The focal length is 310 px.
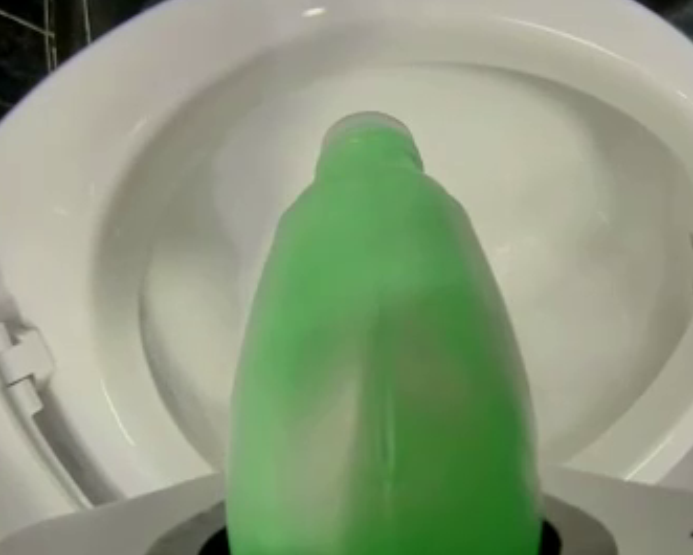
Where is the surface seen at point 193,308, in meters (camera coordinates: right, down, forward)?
(-0.113, 0.022, 0.223)

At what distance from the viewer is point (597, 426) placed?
0.572 ft

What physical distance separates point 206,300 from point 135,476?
131 millimetres

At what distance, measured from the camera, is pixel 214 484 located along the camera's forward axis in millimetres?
75

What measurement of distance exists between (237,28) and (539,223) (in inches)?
10.37

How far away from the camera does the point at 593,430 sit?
0.175 m

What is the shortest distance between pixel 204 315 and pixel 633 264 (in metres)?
0.344

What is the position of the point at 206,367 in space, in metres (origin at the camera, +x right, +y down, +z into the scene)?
(-0.108, 0.068, 0.229)

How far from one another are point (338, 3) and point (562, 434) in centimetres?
29.4

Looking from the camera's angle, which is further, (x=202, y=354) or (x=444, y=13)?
(x=202, y=354)

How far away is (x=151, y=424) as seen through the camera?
0.164 metres

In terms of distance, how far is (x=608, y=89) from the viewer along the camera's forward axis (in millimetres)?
117

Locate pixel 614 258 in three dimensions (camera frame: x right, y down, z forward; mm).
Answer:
(223, -18, 212)

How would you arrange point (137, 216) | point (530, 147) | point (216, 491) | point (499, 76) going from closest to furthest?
1. point (216, 491)
2. point (137, 216)
3. point (499, 76)
4. point (530, 147)

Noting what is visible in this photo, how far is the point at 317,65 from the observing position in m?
0.126

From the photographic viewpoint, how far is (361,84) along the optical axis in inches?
7.50

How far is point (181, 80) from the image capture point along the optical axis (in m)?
0.114

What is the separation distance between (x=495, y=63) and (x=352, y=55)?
0.065 metres

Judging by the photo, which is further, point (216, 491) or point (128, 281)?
point (128, 281)

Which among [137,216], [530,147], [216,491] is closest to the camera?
[216,491]

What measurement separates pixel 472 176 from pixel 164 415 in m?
0.284

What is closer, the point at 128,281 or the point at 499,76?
the point at 128,281

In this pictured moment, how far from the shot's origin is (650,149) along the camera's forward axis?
155 mm
